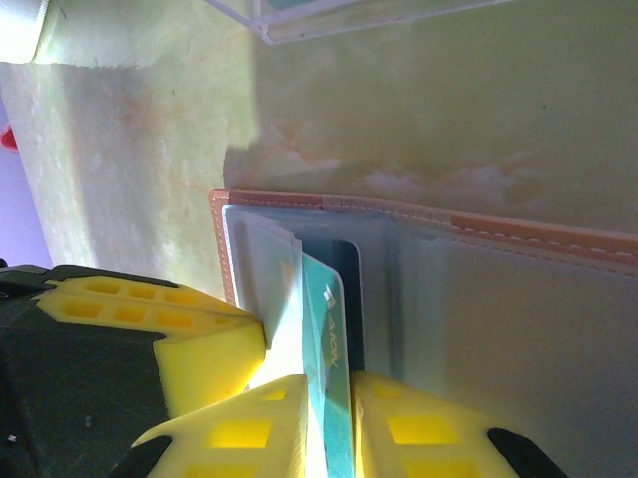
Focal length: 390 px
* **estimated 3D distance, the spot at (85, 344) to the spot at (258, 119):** 8 centimeters
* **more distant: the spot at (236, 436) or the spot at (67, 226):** the spot at (67, 226)
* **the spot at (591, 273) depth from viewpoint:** 7 centimeters
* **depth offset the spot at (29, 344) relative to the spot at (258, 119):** -4 centimeters
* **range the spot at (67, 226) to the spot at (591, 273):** 43 centimeters
